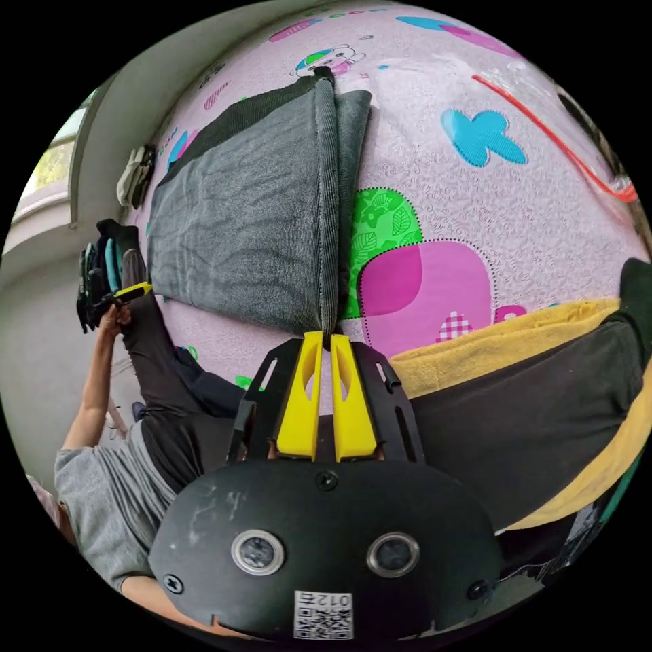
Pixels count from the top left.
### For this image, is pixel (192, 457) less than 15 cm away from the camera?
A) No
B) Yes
A

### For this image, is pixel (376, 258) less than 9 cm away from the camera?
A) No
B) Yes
A

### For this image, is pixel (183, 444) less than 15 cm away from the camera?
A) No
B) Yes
A

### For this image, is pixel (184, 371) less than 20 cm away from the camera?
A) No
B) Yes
A

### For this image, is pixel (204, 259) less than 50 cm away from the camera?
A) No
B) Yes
B

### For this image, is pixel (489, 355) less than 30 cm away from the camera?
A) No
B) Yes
B

